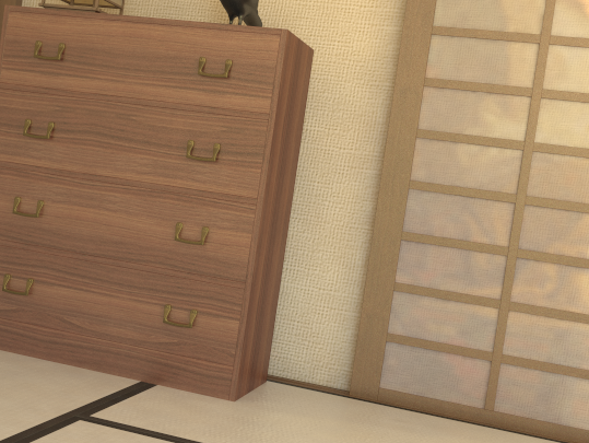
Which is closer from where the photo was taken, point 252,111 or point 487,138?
point 252,111

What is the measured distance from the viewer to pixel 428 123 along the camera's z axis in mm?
3436

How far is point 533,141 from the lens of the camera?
11.0 ft

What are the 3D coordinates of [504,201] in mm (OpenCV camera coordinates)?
(706, -68, 3382)

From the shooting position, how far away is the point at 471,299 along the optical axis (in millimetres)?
3403

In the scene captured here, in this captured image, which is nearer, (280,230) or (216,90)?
(216,90)

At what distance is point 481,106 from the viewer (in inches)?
134

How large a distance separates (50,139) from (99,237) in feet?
1.26

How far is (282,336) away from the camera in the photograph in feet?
12.0

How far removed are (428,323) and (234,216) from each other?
2.72 feet

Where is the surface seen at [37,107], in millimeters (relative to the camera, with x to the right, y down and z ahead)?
(-879, -390, 3248)

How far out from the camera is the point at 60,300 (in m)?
3.23

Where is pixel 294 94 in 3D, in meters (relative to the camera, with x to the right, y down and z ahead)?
(0.00, -0.42, 3.26)

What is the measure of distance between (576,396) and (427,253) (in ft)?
2.19

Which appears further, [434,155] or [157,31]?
[434,155]

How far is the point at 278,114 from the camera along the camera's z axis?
3.09 metres

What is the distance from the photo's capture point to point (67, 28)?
10.6ft

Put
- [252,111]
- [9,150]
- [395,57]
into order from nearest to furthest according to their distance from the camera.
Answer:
1. [252,111]
2. [9,150]
3. [395,57]

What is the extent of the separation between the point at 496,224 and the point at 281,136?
81 cm

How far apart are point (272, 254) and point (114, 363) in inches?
25.4

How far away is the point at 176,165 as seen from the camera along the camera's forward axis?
3.13m

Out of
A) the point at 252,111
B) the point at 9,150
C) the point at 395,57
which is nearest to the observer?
the point at 252,111

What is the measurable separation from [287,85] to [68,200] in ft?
2.73
